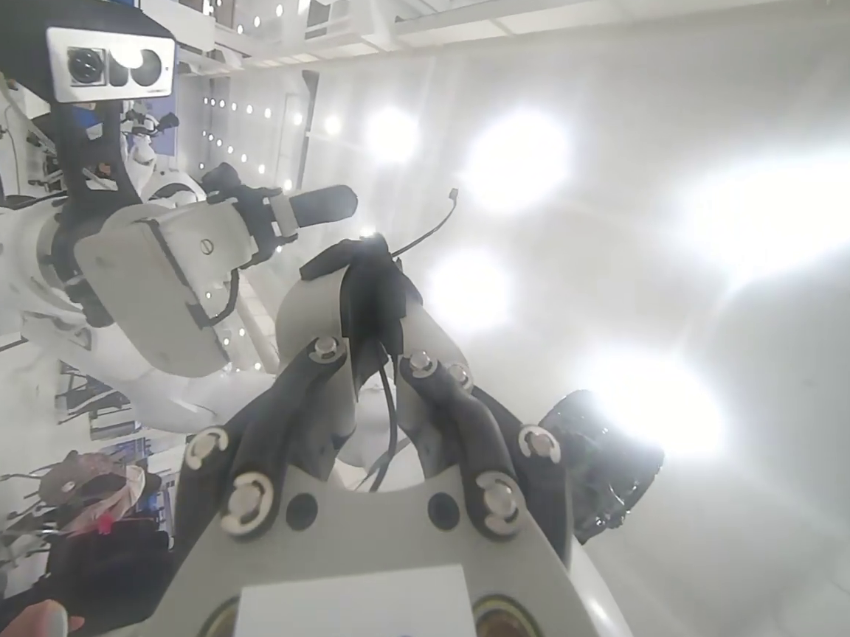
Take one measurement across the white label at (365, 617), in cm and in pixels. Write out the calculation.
Actual size ≈ 3.5 cm
Edges: (237, 617), (472, 617)
Size in pixels = 472 - 237 = 235 px
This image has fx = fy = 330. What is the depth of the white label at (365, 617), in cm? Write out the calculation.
Distance = focal length · actual size / size in pixels = 330 · 3.5 / 235 = 4.9 cm
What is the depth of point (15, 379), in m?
2.763
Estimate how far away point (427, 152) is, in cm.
448.1
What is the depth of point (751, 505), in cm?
242.6
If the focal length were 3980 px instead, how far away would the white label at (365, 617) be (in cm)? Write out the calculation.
Distance = focal length · actual size / size in pixels = 3980 · 3.5 / 235 = 59.3 cm
